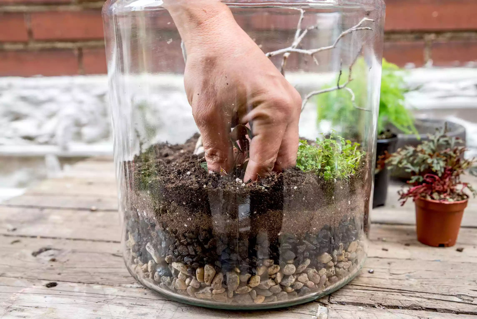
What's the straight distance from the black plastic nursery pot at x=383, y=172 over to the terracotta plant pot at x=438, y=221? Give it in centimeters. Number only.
13.6
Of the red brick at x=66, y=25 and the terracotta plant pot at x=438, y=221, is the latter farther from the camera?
no
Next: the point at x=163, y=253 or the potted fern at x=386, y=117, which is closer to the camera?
point at x=163, y=253
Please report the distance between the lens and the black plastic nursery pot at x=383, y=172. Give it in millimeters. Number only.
838
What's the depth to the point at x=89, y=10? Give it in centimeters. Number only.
105.8
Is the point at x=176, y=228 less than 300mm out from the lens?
no
